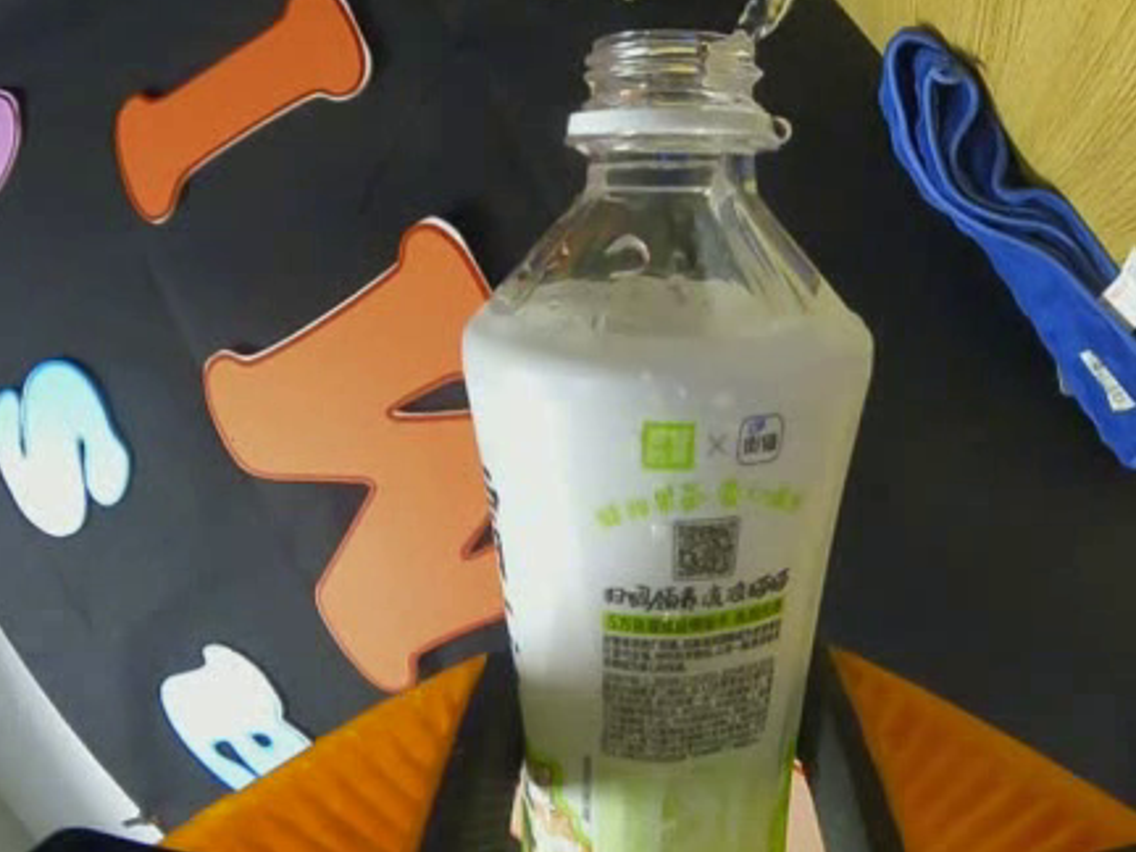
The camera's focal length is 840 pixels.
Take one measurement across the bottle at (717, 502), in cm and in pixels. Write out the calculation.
Real size ≈ 4.5 cm
Opposite edges: (498, 526), (838, 489)
Size in pixels = √((838 - 498)² + (526 - 489)²) = 342 px
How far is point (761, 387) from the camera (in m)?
0.094
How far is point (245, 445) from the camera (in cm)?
70.7
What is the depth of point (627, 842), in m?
0.108
